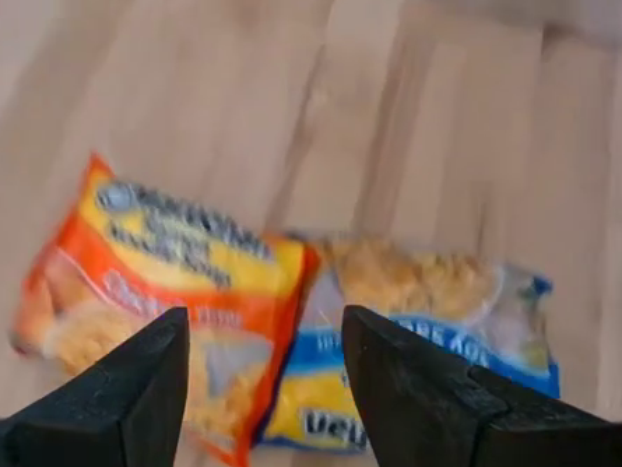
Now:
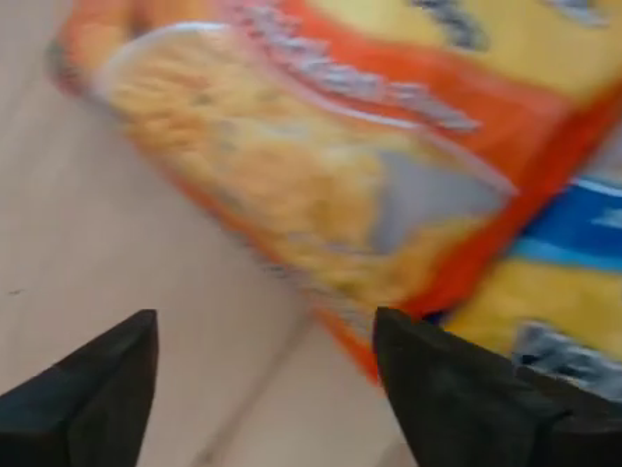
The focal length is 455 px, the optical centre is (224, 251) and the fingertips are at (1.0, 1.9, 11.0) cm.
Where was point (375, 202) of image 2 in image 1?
[206, 370]
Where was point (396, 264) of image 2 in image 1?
[228, 400]
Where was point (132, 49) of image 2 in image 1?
[58, 325]
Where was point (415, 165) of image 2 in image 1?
[220, 345]
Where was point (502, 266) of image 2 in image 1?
[282, 383]
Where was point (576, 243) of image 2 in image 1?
[310, 361]
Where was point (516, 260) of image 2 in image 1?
[287, 378]
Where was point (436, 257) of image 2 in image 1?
[252, 387]
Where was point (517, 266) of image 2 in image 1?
[289, 381]
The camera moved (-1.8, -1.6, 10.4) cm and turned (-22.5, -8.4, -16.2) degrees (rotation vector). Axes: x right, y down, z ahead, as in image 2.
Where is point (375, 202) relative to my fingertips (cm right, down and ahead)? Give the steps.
Match in image 1: (206, 370)
Lens distortion: small
With the camera's turn undone = (206, 370) rotated by (22.5, 8.4, 16.2) degrees = (266, 190)
Parallax in x = 266 - 375 = -109 px
Pixels from centre = 266 - 224 = 42 px
Depth = (focal length × move right - pixels from centre × move ahead) / parallax = (455 × (-1.8) - 42 × 10.4) / (-109) = (-819 - 436.8) / (-109) = -1255.8 / (-109) = 11.5 cm
Right of the camera = (x - centre x) × depth / focal length = (375 - 224) × 11.5 / 455 = 3.8 cm
Down from the camera = (y - centre y) × depth / focal length = (202 - 251) × 11.5 / 455 = -1.2 cm
From the fingertips = (right, down, depth) - fingertips = (3.8, -1.2, 11.5) - (1.0, 1.9, 11.0) = (2.8, -3.1, 0.5) cm
Between the fingers? no
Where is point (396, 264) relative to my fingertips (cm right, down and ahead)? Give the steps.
Match in image 1: (228, 400)
Lens distortion: small
With the camera's turn undone = (228, 400) rotated by (22.5, 8.4, 16.2) degrees = (278, 223)
Parallax in x = 278 - 396 = -118 px
Pixels from centre = 278 - 224 = 54 px
Depth = (focal length × move right - pixels from centre × move ahead) / parallax = (455 × (-1.8) - 54 × 10.4) / (-118) = (-819 - 561.6) / (-118) = -1380.6 / (-118) = 11.7 cm
Right of the camera = (x - centre x) × depth / focal length = (396 - 224) × 11.7 / 455 = 4.4 cm
Down from the camera = (y - centre y) × depth / focal length = (264 - 251) × 11.7 / 455 = 0.3 cm
From the fingertips = (right, down, depth) - fingertips = (4.4, 0.3, 11.7) - (1.0, 1.9, 11.0) = (3.4, -1.6, 0.7) cm
Between the fingers? maybe
